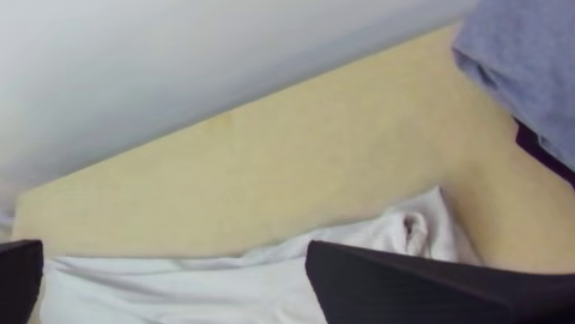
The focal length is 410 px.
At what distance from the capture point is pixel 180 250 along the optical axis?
0.48 metres

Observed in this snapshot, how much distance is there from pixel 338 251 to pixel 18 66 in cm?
59.3

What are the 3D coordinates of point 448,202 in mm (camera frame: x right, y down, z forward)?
(144, 35, 344)

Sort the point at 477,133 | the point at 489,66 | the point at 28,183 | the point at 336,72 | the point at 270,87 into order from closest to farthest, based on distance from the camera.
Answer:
1. the point at 489,66
2. the point at 477,133
3. the point at 336,72
4. the point at 270,87
5. the point at 28,183

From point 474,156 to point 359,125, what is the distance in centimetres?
12.4

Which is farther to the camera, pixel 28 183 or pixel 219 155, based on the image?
pixel 28 183

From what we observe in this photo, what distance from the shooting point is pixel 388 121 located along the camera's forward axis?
0.40m

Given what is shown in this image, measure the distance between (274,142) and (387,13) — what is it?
0.22m

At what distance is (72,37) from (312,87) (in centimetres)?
31.8

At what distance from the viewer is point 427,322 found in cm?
6.5

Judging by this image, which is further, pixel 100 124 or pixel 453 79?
pixel 100 124

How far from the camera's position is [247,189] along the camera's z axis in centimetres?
46.4

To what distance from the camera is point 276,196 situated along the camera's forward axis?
0.44 meters

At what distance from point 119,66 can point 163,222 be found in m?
0.23

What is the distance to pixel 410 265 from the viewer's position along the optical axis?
0.07 metres

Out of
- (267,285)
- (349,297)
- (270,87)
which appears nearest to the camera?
(349,297)

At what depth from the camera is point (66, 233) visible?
0.63 meters

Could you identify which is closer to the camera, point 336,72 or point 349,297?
point 349,297

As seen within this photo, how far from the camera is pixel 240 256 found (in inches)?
17.25

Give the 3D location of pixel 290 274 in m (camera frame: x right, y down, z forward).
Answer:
(0.006, 0.110, 0.400)

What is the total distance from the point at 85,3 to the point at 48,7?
5.1 cm

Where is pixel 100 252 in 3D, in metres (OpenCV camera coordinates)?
(-0.278, 0.141, 0.566)

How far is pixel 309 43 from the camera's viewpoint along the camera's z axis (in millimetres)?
532
